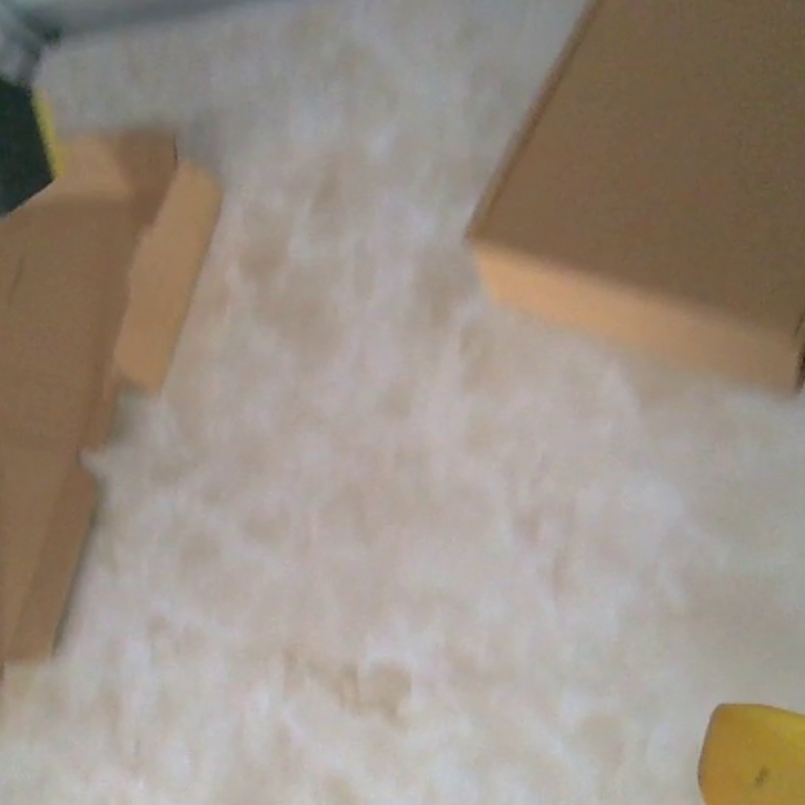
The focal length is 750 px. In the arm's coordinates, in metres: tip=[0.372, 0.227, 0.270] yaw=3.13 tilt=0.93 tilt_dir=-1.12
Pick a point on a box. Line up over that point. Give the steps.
Box: pixel (718, 155)
Where the gripper would land: (654, 732)
Offset right in the picture ≈ 0.064 m
Offset up in the picture ≈ 0.220 m
Picture right, in the arm's axes = (cos(yaw), sin(yaw)) = (cos(3.13), sin(3.13)) = (-1.000, 0.012)
Picture up, in the arm's axes = (-sin(yaw), cos(yaw)) = (-0.012, -1.000)
Move = offset right × picture right + offset up × picture up = 0.064 × (-1.000, 0.012) + 0.220 × (-0.012, -1.000) = (-0.067, -0.219) m
Goal = tip + move = (0.372, 0.227) + (-0.067, -0.219) = (0.305, 0.008) m
Distance to move = √((-0.067)² + (-0.219)²) = 0.229 m
Already lined up (within 0.02 m)? 0.229 ≥ 0.02, so no
